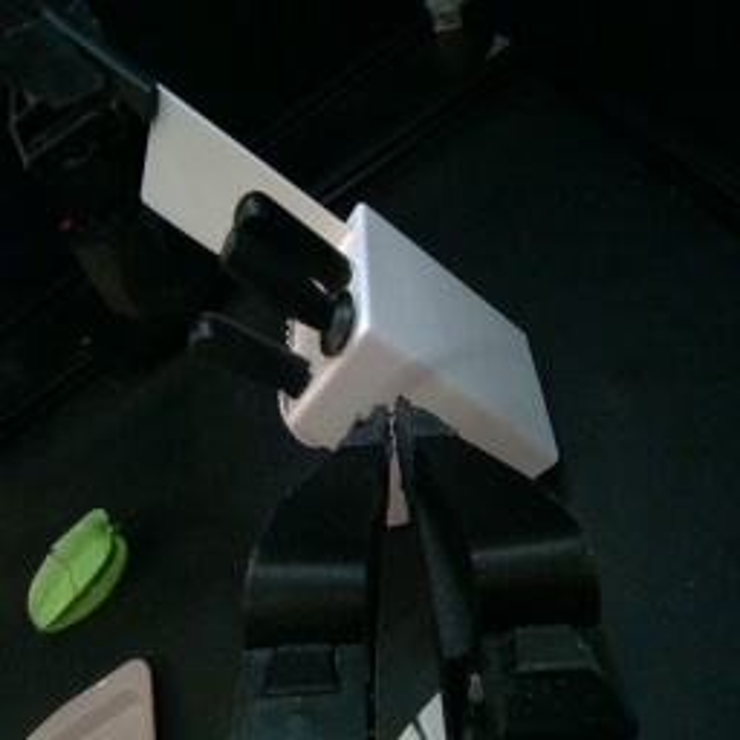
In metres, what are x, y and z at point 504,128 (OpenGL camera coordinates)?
(0.133, 0.181, -0.456)

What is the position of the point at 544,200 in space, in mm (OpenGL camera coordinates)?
(145, 105, -379)

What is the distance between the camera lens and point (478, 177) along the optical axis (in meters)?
0.43

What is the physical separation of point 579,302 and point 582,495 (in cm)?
11.3

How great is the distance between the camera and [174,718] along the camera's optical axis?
0.27m

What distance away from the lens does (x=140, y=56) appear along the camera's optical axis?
55.7 centimetres

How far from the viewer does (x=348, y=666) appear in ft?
0.23

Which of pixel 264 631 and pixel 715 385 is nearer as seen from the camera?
pixel 264 631

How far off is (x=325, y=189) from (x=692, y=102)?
0.33 m

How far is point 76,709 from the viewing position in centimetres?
29.1

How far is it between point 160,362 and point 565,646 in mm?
473

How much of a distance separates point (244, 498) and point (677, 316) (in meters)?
0.31

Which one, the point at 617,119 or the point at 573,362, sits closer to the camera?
the point at 573,362

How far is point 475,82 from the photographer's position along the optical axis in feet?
1.60

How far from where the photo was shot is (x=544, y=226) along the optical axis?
1.195 feet

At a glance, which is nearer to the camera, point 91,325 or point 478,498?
point 478,498

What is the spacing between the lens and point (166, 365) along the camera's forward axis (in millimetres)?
464

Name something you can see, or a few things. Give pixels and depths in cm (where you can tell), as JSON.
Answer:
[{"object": "holder", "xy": [435, 351], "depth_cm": 20.8}, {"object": "cleaver", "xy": [209, 177]}]
